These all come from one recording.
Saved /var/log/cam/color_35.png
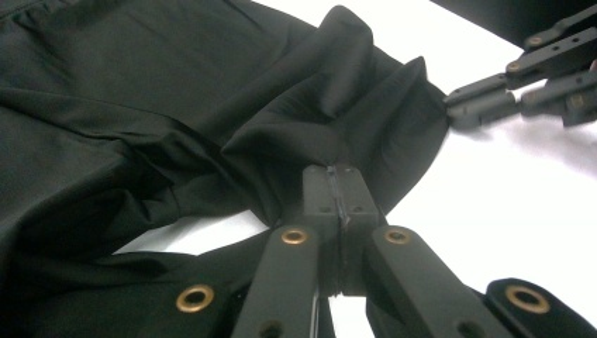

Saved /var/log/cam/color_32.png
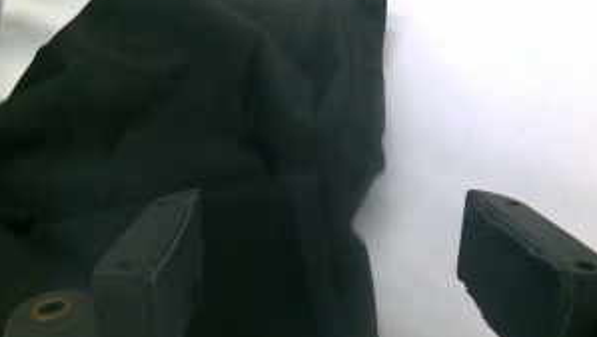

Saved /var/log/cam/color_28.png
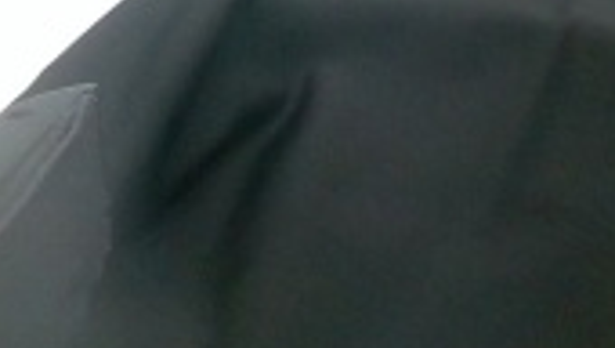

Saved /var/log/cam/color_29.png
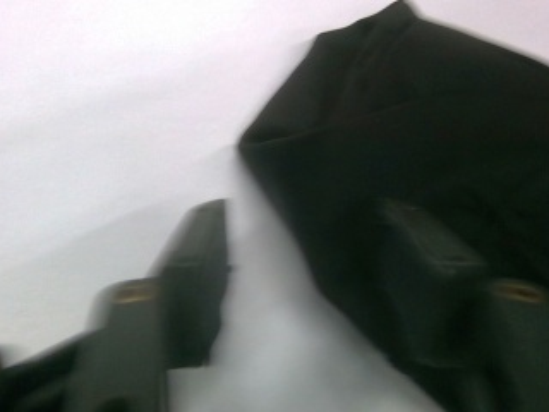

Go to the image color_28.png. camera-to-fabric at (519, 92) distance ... 182 mm
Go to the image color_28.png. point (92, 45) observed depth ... 183 mm
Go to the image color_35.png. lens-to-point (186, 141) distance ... 141 mm
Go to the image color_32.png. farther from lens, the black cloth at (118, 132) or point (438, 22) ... Point (438, 22)
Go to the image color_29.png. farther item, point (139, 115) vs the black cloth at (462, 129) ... The black cloth at (462, 129)
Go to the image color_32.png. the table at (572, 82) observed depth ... 207 mm
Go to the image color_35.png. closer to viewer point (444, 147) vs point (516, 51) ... Point (444, 147)
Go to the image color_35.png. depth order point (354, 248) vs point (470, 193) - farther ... Point (470, 193)
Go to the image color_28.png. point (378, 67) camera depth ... 190 mm
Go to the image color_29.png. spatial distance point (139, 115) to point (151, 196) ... 35 mm
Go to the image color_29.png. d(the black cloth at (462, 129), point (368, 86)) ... 46 mm
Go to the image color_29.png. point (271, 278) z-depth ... 120 mm
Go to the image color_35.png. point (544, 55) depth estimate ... 192 mm
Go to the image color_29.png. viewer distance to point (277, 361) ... 111 mm
